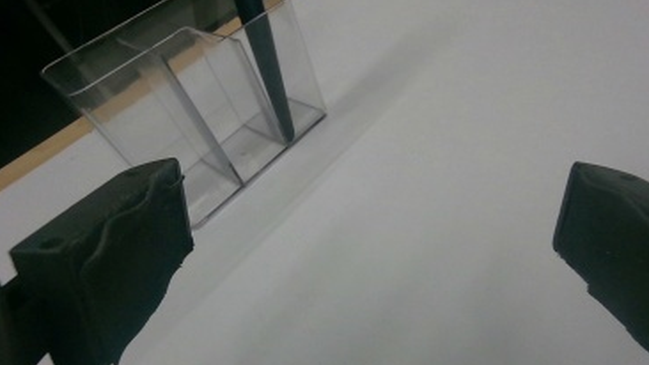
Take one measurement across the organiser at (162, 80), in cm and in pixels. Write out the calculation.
Physical size ≈ 12.4 cm
Edges: (117, 151), (290, 1)
Size in the image = √((290 − 117)² + (151 − 1)²) = 229 px
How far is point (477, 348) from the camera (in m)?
0.150
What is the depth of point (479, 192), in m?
0.201
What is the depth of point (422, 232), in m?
0.193
